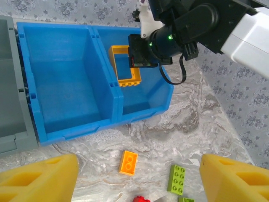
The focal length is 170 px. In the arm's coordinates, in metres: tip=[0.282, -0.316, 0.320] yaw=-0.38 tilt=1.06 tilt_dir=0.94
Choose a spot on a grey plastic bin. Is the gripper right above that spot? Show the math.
Grey plastic bin: pixel (10, 84)
Going straight down, the gripper lands at: (79, 192)
Gap right in the image ≈ -0.190 m
Gap up in the image ≈ 0.205 m
Image right, in the arm's axes = (cos(yaw), sin(yaw)) = (cos(-0.38), sin(-0.38)) = (0.929, -0.371)
Image up, in the arm's axes = (-sin(yaw), cos(yaw)) = (0.371, 0.929)
Move = gap right × image right + gap up × image up = -0.190 × (0.929, -0.371) + 0.205 × (0.371, 0.929) = (-0.100, 0.261) m
Goal = tip + move = (0.282, -0.316) + (-0.100, 0.261) = (0.182, -0.055) m
Distance to move = √((-0.100)² + 0.261²) = 0.280 m
Lined up (within 0.02 m)? 0.280 ≥ 0.02, so no
